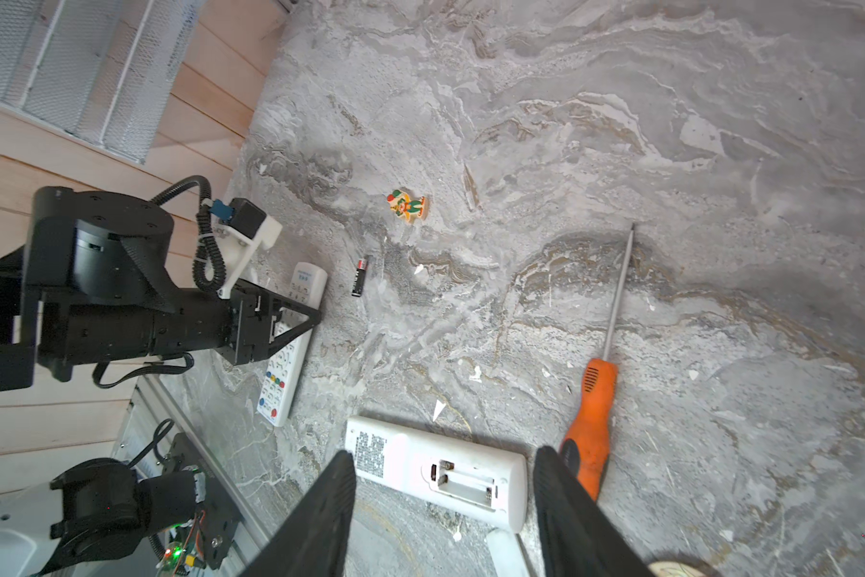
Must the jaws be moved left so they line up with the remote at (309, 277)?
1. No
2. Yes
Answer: 2.
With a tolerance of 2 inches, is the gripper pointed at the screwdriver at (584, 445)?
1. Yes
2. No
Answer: 2.
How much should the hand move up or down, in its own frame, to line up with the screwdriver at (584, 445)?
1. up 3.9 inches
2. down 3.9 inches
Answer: 2.
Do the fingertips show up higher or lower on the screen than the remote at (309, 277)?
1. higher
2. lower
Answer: 2.
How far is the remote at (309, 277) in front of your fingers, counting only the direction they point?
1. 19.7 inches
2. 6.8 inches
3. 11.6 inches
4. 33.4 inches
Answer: 3.
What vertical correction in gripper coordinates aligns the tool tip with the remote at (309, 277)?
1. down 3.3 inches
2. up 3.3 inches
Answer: 1.
